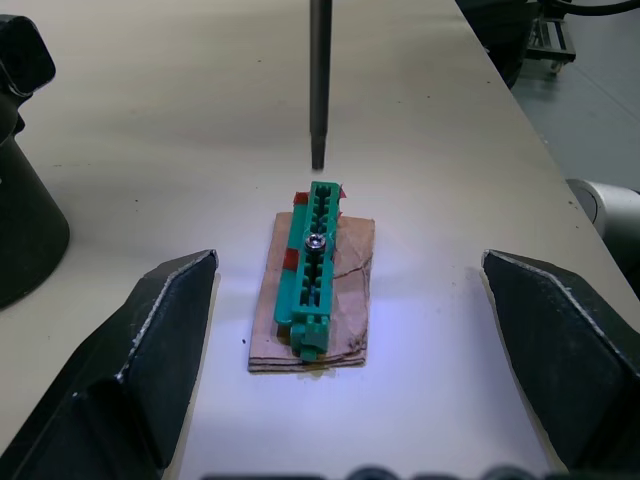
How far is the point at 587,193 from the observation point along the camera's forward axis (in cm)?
25.3

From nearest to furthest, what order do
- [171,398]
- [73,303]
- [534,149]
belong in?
[171,398] → [73,303] → [534,149]

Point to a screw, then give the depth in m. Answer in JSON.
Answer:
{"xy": [316, 242], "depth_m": 0.091}

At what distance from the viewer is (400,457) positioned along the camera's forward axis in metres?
0.07

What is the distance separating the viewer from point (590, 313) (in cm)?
6.4

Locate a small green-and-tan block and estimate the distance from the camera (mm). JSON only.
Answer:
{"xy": [314, 282], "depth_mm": 89}

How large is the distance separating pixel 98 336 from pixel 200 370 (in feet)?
0.09

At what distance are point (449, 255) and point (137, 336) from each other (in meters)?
0.08

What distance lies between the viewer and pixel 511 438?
2.96 inches

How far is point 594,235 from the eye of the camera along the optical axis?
0.11 meters

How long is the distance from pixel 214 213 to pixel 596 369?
0.322 feet

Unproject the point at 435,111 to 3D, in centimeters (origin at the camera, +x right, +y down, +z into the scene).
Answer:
(4.8, -5.1, 15.6)

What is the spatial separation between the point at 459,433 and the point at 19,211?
0.11 metres

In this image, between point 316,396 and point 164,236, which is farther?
point 164,236

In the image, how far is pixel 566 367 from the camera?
67 mm

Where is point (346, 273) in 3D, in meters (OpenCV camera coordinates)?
(0.008, 0.009, 0.100)

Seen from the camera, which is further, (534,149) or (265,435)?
(534,149)

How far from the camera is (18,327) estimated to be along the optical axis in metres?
0.09

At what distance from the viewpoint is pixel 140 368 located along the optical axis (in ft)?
0.20
